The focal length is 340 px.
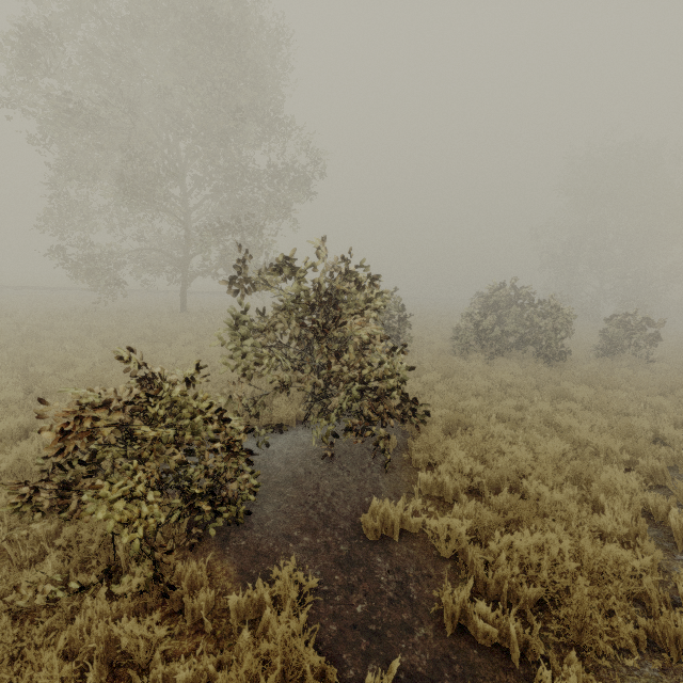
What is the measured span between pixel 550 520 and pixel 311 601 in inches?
125

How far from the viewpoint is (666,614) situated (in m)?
2.99

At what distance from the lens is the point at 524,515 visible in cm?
418

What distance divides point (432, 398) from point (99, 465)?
6657 millimetres

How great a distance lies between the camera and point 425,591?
12.1 feet

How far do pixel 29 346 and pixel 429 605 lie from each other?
13.2 meters

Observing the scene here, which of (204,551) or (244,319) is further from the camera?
(244,319)

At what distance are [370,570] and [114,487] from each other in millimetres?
2873

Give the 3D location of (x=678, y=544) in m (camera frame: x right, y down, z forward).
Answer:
(4.28, 2.58, 4.34)

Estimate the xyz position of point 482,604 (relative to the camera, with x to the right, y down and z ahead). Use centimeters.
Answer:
(136, 253, 328)

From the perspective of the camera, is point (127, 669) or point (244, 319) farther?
point (244, 319)

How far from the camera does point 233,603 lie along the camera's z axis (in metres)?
3.18

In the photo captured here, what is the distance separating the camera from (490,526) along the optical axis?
4371 millimetres

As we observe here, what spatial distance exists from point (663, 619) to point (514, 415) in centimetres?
528

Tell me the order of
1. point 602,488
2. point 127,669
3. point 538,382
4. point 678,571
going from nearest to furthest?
point 127,669 < point 678,571 < point 602,488 < point 538,382

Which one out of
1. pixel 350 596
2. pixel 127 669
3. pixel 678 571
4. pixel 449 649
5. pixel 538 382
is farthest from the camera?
pixel 538 382

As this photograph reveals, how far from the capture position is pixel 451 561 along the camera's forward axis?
411 cm

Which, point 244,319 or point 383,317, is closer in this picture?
point 244,319

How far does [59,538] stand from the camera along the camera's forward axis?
13.0 ft

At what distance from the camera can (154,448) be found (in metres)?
3.18

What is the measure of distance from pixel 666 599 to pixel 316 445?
5.06m

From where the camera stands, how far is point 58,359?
9.27 meters
